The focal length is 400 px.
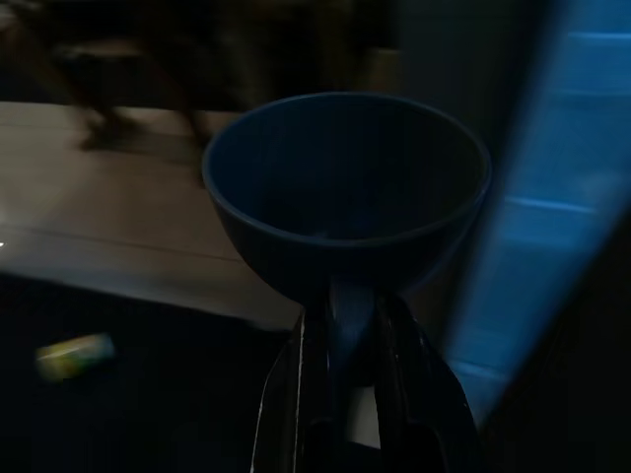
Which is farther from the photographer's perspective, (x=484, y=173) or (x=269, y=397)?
(x=484, y=173)

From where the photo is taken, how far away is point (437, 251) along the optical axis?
4.25 inches

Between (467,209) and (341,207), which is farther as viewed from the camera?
(341,207)

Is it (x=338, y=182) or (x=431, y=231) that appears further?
(x=338, y=182)

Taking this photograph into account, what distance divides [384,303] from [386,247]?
0.014m

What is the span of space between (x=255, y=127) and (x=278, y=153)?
1.5 centimetres

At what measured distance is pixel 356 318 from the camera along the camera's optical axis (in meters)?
0.091

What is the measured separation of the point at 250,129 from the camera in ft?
0.472

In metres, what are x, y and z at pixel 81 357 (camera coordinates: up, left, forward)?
(-0.260, 0.477, 0.809)

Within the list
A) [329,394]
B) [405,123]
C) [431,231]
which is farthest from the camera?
[405,123]

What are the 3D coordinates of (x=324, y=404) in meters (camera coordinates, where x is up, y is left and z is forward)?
(-0.030, -0.002, 0.068)

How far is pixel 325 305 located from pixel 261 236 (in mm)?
25

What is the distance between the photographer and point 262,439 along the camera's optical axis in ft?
0.228

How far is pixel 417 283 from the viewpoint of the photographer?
116 mm

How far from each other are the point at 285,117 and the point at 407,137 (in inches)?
1.86

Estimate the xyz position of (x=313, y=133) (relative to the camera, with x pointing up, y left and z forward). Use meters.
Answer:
(0.039, 0.001, 0.159)

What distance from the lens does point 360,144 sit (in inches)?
6.36

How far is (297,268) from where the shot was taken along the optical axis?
0.107 m

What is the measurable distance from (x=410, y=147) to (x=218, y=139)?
7.2 centimetres

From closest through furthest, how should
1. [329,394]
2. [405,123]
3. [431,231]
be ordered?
1. [329,394]
2. [431,231]
3. [405,123]

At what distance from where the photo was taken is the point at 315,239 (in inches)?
3.88

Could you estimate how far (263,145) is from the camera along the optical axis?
5.94 inches
